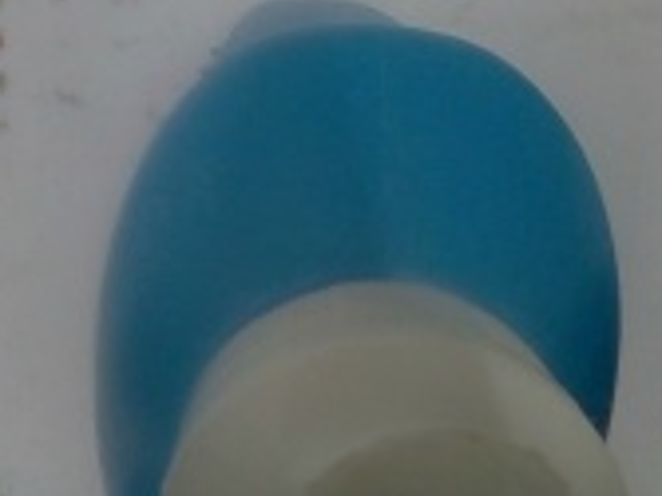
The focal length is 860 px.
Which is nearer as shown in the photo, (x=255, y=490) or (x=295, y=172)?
(x=255, y=490)

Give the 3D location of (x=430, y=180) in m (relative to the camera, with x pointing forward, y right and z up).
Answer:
(0.076, 0.008, 0.006)

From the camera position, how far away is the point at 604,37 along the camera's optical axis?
23.9 cm

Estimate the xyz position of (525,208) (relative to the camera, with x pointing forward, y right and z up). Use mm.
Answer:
(80, 17, 4)

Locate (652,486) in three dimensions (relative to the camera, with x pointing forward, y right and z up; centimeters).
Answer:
(27.6, 9.5, -7.2)

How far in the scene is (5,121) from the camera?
23.0cm

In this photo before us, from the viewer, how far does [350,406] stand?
53 millimetres

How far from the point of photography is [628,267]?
257 millimetres

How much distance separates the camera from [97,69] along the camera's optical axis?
0.229 m

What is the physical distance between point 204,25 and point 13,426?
134mm

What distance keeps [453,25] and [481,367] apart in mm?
192

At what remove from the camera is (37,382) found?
25.2cm

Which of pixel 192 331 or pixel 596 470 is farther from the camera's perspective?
pixel 192 331

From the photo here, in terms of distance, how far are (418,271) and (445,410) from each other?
0.021 m

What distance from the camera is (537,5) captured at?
23.5 cm

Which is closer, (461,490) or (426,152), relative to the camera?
(461,490)

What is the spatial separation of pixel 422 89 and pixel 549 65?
170 millimetres

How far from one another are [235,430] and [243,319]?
0.016 m

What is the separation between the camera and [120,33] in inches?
8.95

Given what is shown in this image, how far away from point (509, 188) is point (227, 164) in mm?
26

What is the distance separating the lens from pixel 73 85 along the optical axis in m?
0.230
